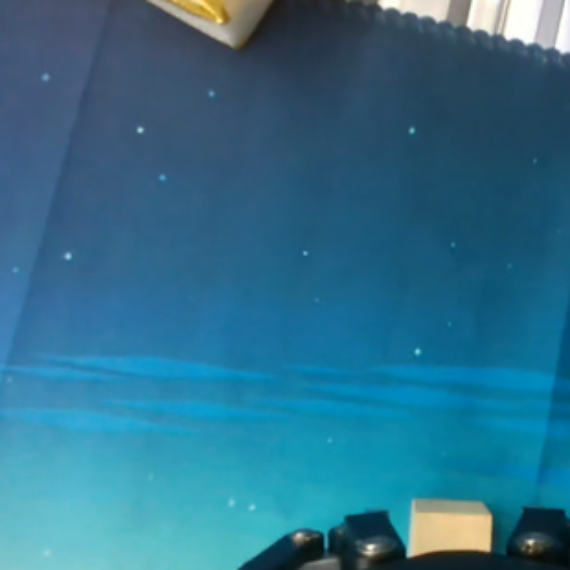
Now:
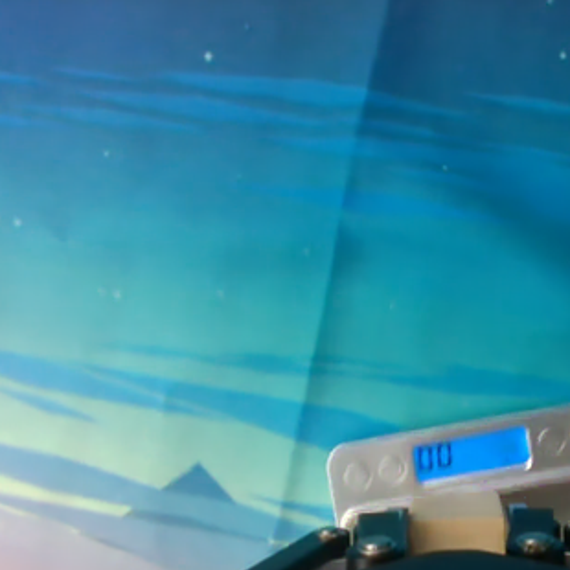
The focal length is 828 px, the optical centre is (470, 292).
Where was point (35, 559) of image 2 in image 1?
out of view
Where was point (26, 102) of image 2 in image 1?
[261, 393]
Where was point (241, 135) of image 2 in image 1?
[445, 416]
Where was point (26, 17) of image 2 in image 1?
[263, 320]
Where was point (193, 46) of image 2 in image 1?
[405, 341]
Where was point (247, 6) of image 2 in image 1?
[450, 306]
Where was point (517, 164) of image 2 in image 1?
out of view
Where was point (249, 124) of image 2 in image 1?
[451, 406]
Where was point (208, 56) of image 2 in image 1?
[417, 349]
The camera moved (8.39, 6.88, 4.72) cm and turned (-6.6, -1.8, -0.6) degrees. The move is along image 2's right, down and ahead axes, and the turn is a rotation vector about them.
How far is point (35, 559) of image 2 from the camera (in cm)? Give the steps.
Match in image 1: out of view, so can't triangulate
Estimated depth ≈ 30.5 cm
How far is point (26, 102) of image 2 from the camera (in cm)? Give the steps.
Match in image 1: (261, 393)
Lens distortion: small
With the camera's turn undone = (261, 393) rotated by (6.6, 1.8, 0.6) degrees = (289, 295)
Disparity in x = 289 − 26 = 263 px
Pixels from centre = 289 − 470 = -181 px
Depth = (focal length × move right − pixels from centre × move ahead) / disparity = (828 × 8.39 − (-181) × 4.72) / 263 = (6946.92 − (-854.32)) / 263 = 7801.24 / 263 = 29.7 cm
